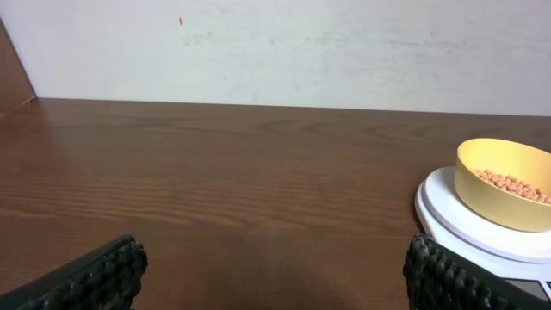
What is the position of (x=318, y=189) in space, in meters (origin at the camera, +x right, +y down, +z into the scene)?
(0.056, 0.044, 0.375)

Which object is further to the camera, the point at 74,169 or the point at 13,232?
the point at 74,169

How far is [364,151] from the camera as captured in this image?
0.462 meters

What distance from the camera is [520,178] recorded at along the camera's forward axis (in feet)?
1.066

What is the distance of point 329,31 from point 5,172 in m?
0.556

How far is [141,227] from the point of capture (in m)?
0.308

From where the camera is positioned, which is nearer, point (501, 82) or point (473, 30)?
point (473, 30)

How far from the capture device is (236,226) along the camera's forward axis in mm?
314

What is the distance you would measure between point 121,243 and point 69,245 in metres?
0.265

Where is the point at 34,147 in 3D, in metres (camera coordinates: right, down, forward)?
(-0.384, -0.013, 0.438)

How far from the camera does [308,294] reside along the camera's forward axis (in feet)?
0.820

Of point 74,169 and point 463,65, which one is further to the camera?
point 463,65

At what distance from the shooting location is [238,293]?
0.248 metres

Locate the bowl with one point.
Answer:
(504, 182)

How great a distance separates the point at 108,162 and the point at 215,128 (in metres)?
0.180

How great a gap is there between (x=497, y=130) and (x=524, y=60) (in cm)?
14.8

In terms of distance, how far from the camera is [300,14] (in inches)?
20.01

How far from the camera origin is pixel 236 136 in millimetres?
490
